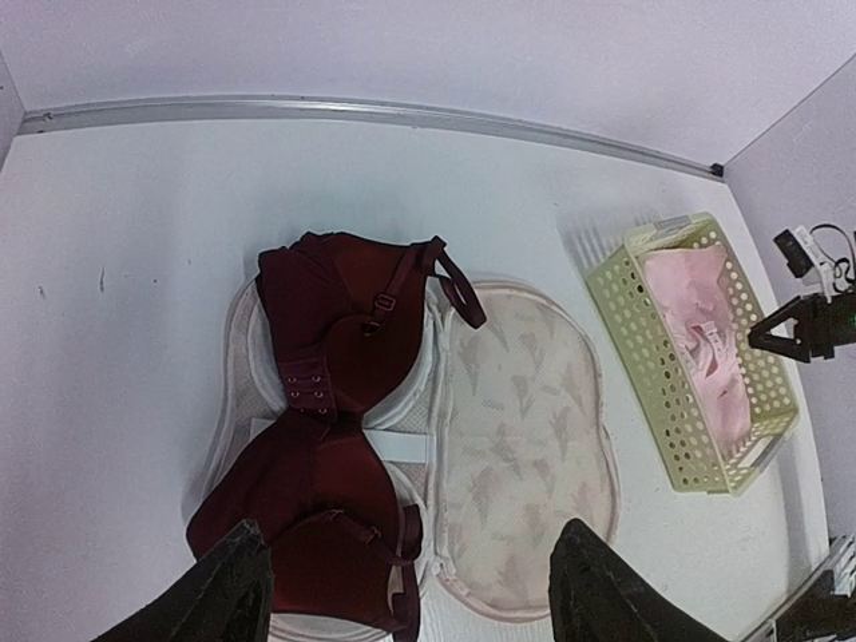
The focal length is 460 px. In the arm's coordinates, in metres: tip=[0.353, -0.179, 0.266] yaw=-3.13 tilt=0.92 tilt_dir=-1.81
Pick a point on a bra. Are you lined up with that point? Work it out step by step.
Bra: at (343, 294)
Spot straight below the gripper: (311, 521)
Error right in the picture ~ 0.012 m
Error up in the picture ~ 0.169 m
Picture right, in the arm's axes = (cos(yaw), sin(yaw)) = (cos(-3.13), sin(-3.13)) = (-1.000, -0.012)
Picture up, in the arm's axes = (-sin(yaw), cos(yaw)) = (0.012, -1.000)
Move = error right * picture right + error up * picture up = 0.012 * (-1.000, -0.012) + 0.169 * (0.012, -1.000) = (-0.010, -0.169) m
Target = tip + move = (0.353, -0.179) + (-0.010, -0.169) = (0.343, -0.348) m
Distance to move = sqrt((-0.010)**2 + (-0.169)**2) = 0.169 m
Lined up (within 0.02 m)? 0.169 >= 0.02, so no
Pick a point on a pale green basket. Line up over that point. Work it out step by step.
Pale green basket: at (700, 468)
Spot straight below the gripper: (311, 521)
Error right in the picture ~ 0.368 m
Error up in the picture ~ 0.029 m
Picture right, in the arm's axes = (cos(yaw), sin(yaw)) = (cos(-3.13), sin(-3.13)) = (-1.000, -0.012)
Picture up, in the arm's axes = (-sin(yaw), cos(yaw)) = (0.012, -1.000)
Move = error right * picture right + error up * picture up = 0.368 * (-1.000, -0.012) + 0.029 * (0.012, -1.000) = (-0.368, -0.033) m
Target = tip + move = (0.353, -0.179) + (-0.368, -0.033) = (-0.015, -0.212) m
Distance to move = sqrt((-0.368)**2 + (-0.033)**2) = 0.369 m
Lined up already (within 0.02 m)? 0.369 >= 0.02, so no
